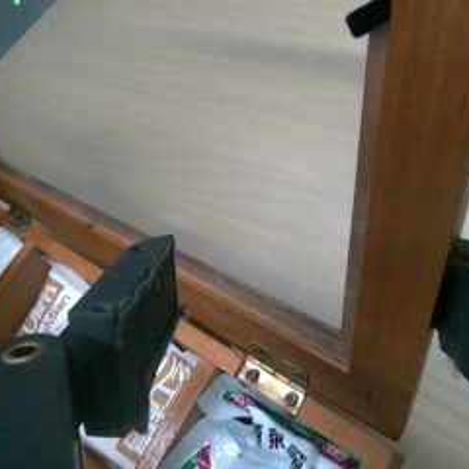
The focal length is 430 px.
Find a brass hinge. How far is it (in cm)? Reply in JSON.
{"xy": [268, 376], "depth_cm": 14.1}
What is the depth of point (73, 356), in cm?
6.7
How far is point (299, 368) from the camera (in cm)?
13.9
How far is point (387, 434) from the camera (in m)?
0.126
